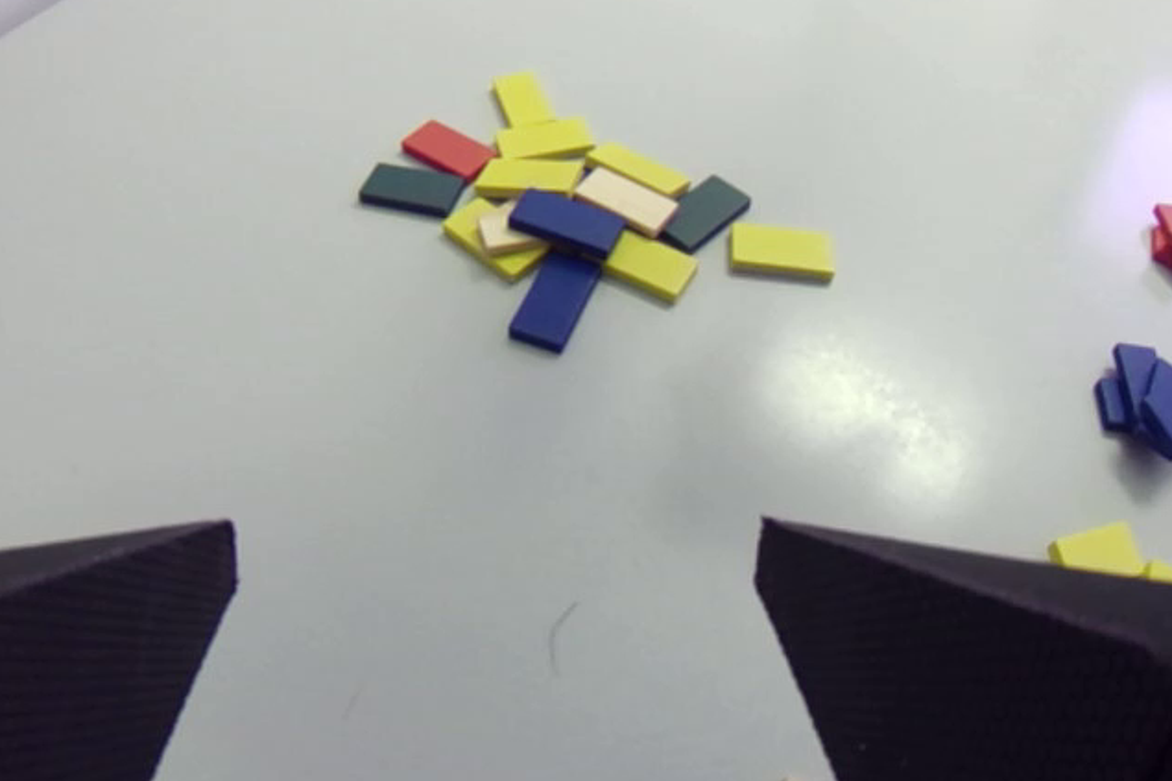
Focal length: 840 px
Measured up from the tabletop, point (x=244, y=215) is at 0.000 m.
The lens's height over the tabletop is 0.244 m.
